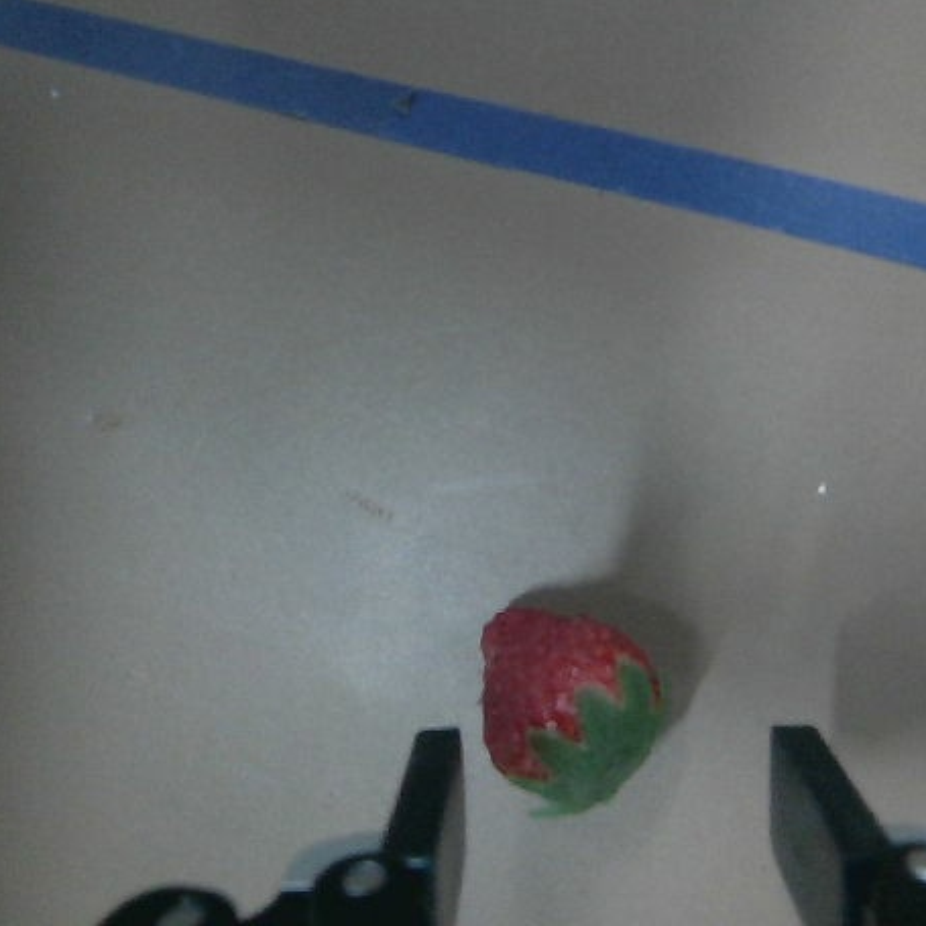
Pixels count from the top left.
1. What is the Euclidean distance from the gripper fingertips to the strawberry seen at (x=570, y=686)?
0.021m
